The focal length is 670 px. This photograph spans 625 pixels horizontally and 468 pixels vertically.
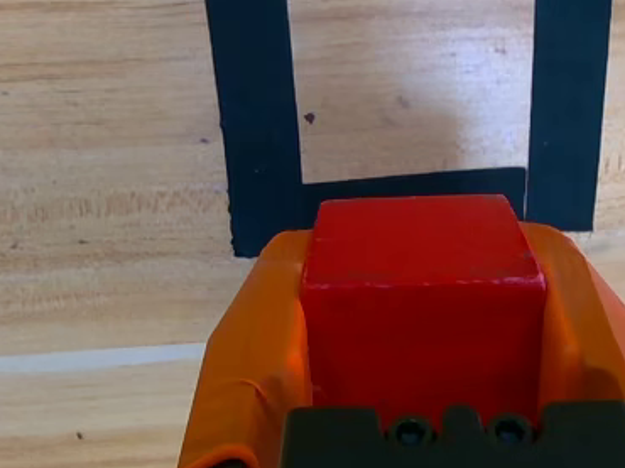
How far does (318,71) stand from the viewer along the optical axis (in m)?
0.170

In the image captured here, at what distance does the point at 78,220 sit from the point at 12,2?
57 mm

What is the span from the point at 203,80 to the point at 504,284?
10.0 cm

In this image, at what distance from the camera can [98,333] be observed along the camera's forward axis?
0.658 feet

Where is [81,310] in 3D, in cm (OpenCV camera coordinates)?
(-6.6, 2.2, 19.7)

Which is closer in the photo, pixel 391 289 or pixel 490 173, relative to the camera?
pixel 391 289

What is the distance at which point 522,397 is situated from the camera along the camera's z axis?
115mm

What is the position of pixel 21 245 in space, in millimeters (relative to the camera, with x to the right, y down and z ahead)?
(-80, 3, 190)

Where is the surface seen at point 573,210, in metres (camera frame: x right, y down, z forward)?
(0.074, -0.007, 0.182)

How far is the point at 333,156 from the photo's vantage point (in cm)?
17.8

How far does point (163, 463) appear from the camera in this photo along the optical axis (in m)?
0.218

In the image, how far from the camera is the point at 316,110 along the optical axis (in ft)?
0.570

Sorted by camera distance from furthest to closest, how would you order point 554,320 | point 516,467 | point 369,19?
point 369,19 → point 554,320 → point 516,467

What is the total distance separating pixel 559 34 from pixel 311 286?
0.336 feet

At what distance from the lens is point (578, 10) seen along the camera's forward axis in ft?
0.531

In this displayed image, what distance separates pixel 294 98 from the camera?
173 mm

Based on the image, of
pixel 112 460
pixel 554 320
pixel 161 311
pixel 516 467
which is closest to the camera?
pixel 516 467

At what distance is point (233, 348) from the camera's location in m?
0.105

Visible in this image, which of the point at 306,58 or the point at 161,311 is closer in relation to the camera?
the point at 306,58

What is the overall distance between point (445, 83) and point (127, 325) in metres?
0.113

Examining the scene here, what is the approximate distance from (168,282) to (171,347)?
0.069ft

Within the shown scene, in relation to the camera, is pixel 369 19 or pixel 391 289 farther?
pixel 369 19

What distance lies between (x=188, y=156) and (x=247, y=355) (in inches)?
3.52
